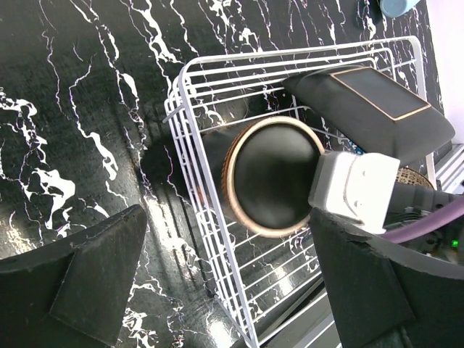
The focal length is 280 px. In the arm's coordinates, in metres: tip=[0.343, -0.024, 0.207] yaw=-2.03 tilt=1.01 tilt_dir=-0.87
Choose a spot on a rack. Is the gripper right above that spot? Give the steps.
Rack: pixel (218, 90)
Spot straight below the gripper: (136, 196)
Offset right in the picture ≈ 0.100 m
Offset up in the picture ≈ 0.136 m
Picture right, in the arm's axes = (cos(yaw), sin(yaw)) = (cos(-2.03), sin(-2.03)) = (-0.443, -0.896)
Picture up, in the arm's axes = (-sin(yaw), cos(yaw)) = (0.896, -0.443)
Move = offset right × picture right + offset up × picture up = 0.100 × (-0.443, -0.896) + 0.136 × (0.896, -0.443) = (0.078, -0.150) m
New position = tip + move = (0.343, -0.024) + (0.078, -0.150) = (0.421, -0.174) m
Distance to move = √(0.078² + (-0.150)²) = 0.169 m
Lined up (within 0.02 m)? 0.169 ≥ 0.02, so no
